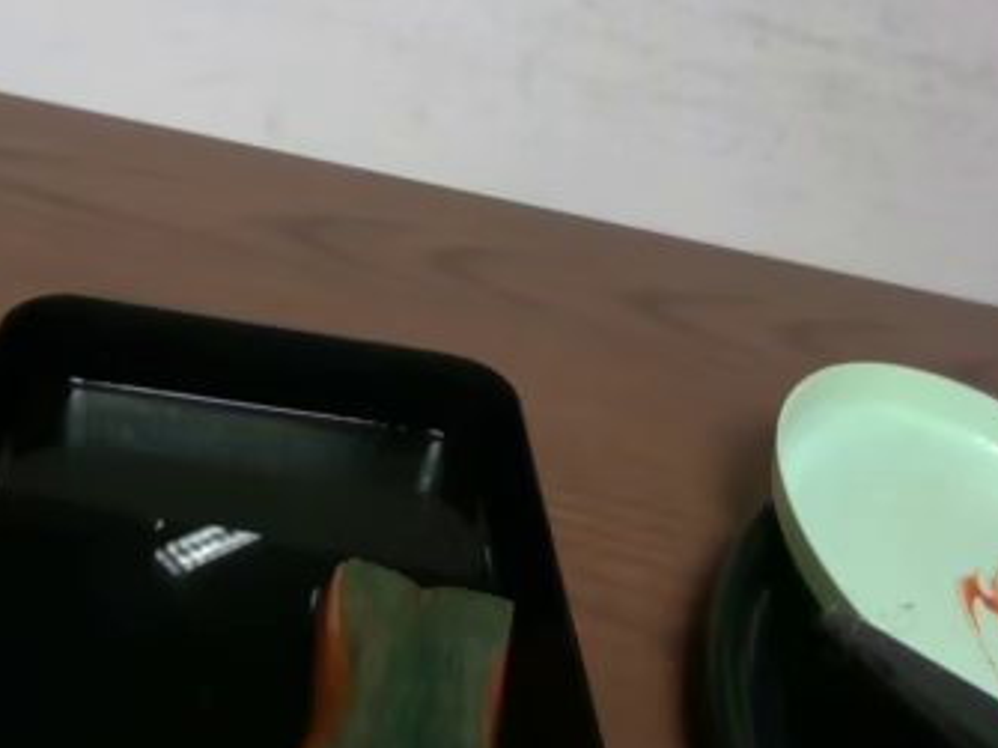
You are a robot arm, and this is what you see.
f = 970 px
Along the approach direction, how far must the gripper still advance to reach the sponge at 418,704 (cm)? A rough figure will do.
11cm
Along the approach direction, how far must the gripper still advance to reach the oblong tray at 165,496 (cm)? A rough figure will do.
20cm
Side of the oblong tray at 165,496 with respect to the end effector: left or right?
left
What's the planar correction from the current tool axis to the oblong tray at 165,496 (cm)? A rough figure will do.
left: 7cm, then down: 13cm
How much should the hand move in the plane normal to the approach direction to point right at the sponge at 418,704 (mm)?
right: 10mm, then down: 127mm
